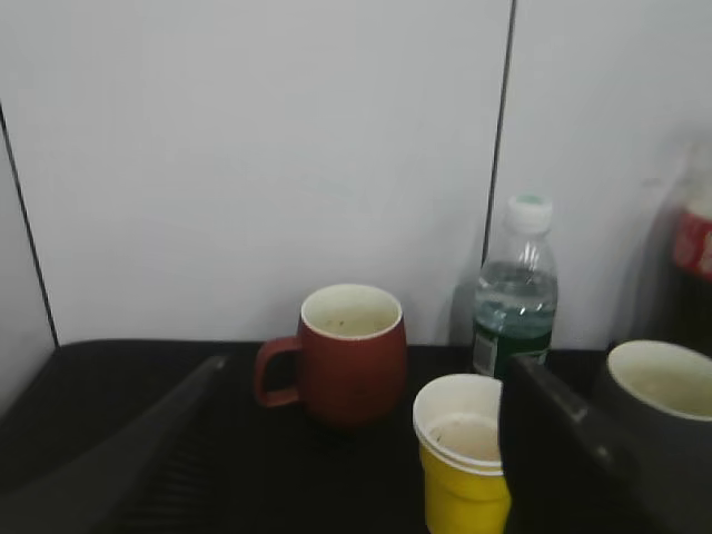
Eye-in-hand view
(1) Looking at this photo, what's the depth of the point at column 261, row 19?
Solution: roughly 40.6 cm
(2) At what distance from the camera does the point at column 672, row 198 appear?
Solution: roughly 44.6 cm
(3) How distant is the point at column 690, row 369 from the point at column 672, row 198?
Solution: roughly 15.1 cm
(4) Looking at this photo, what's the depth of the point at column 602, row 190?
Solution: roughly 44.3 cm
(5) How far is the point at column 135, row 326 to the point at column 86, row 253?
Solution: roughly 8.1 cm
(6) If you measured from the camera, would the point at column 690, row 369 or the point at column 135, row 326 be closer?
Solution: the point at column 690, row 369
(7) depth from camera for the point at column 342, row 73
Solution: roughly 41.7 cm
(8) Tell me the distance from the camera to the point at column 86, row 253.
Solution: roughly 49.0 cm
